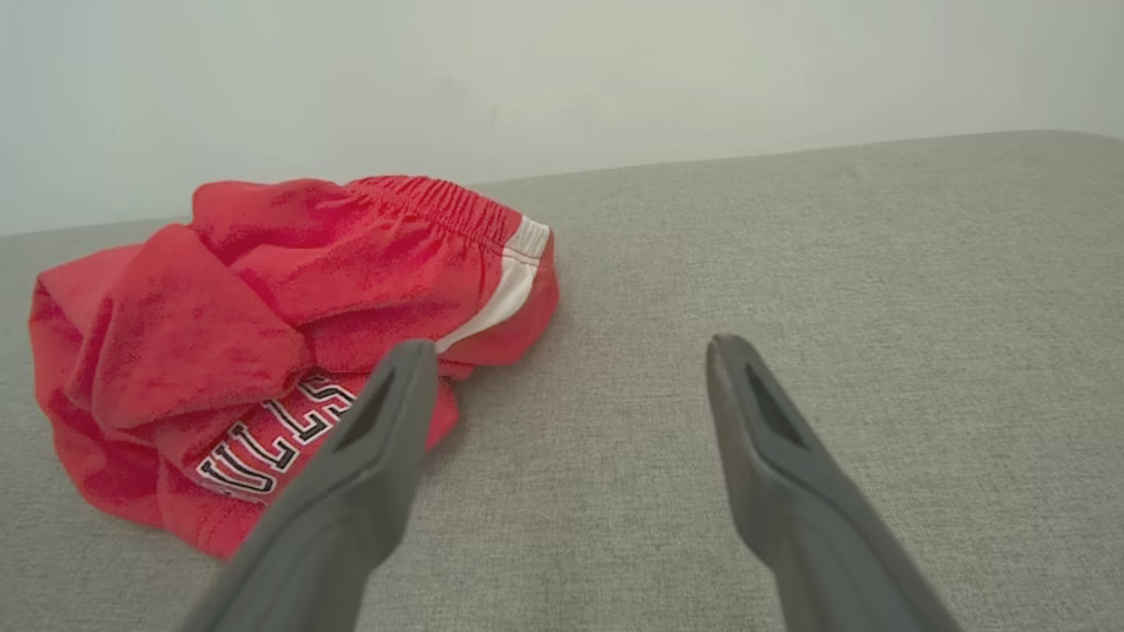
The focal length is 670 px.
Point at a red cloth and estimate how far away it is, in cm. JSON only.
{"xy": [214, 331], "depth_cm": 19.5}
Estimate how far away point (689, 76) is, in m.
0.58
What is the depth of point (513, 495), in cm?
23.7
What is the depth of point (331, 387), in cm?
20.9
